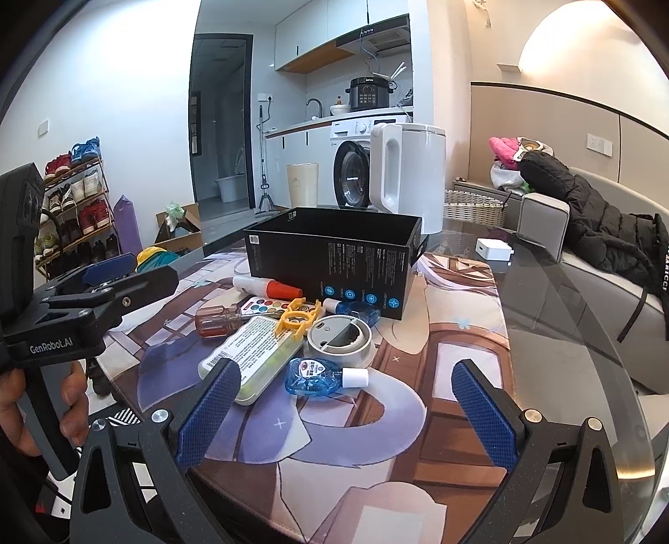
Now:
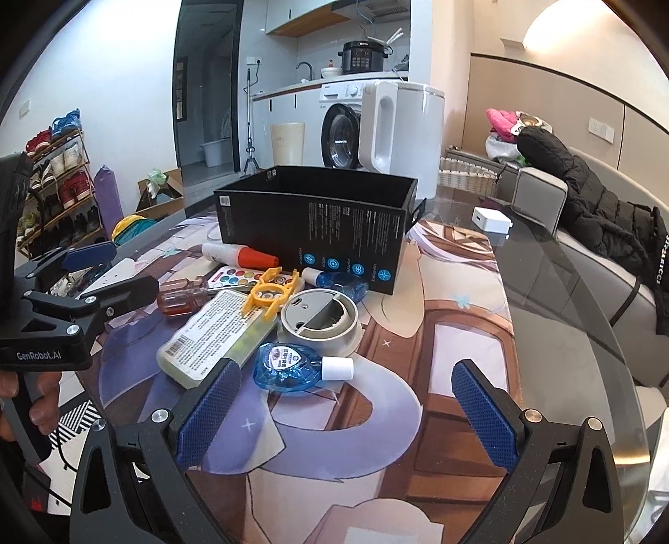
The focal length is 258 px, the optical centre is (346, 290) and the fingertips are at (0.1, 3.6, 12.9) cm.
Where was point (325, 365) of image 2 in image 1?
[345, 375]
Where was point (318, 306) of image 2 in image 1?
[338, 329]
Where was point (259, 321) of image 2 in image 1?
[289, 341]
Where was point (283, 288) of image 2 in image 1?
[308, 315]
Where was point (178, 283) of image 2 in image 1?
[214, 309]
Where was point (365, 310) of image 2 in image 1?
[377, 333]
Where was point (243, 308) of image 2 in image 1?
[275, 330]
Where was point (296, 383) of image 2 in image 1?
[320, 388]
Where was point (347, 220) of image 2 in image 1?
[361, 257]
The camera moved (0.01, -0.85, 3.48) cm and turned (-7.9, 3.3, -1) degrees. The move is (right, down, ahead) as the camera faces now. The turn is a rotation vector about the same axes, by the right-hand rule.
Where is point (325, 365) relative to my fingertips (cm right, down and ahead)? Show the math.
Match in image 1: (345, 375)
Lens distortion: small
Without the rotation = (345, 375) rotated by (7.9, -3.3, 1) degrees = (329, 337)
Disparity in y = 337 − 365 = -28 px
Pixels from centre = 337 − 290 = 47 px
Depth = (focal length × move down − pixels from centre × move ahead) / disparity = (258 × (-0.85) − 47 × 3.48) / (-28) = (-219.3 − 163.56) / (-28) = -382.86 / (-28) = 13.7 cm
Right of the camera = (x − centre x) × depth / focal length = (325 − 346) × 13.7 / 258 = -1.1 cm
Down from the camera = (y − centre y) × depth / focal length = (365 − 290) × 13.7 / 258 = 4.0 cm
Offset = (right, down, depth) − fingertips = (-1.1, 4.0, 13.7) − (0.1, 3.6, 12.9) = (-1.2, 0.4, 0.8) cm
Between the fingers? maybe
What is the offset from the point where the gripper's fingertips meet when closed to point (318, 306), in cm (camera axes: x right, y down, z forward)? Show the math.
Match in image 1: (338, 329)
Lens distortion: small
Without the rotation = (338, 329) rotated by (7.9, -3.3, 1) degrees = (323, 293)
Disparity in y = 293 − 306 = -13 px
Pixels from centre = 293 − 290 = 3 px
Depth = (focal length × move down − pixels from centre × move ahead) / disparity = (258 × (-0.85) − 3 × 3.48) / (-13) = (-219.3 − 10.44) / (-13) = -229.74 / (-13) = 17.7 cm
Right of the camera = (x − centre x) × depth / focal length = (318 − 346) × 17.7 / 258 = -1.9 cm
Down from the camera = (y − centre y) × depth / focal length = (306 − 290) × 17.7 / 258 = 1.1 cm
Offset = (right, down, depth) − fingertips = (-1.9, 1.1, 17.7) − (0.1, 3.6, 12.9) = (-2.0, -2.5, 4.8) cm
Between the fingers? no
